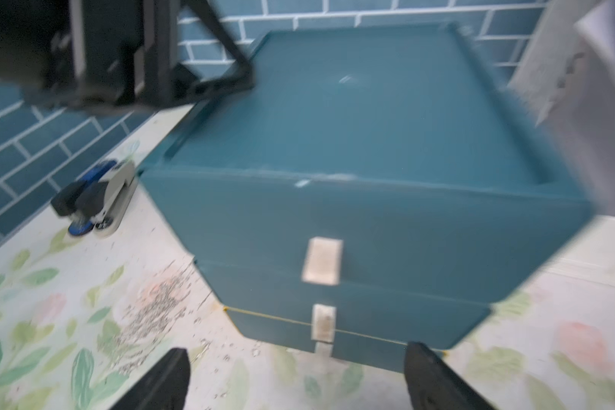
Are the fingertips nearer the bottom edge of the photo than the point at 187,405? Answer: No.
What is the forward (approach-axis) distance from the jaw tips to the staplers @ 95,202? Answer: 29.1 centimeters.
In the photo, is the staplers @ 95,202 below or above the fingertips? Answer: Above.
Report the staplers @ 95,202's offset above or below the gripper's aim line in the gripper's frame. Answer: Down: 8.2 centimeters.
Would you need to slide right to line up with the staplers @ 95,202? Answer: No.
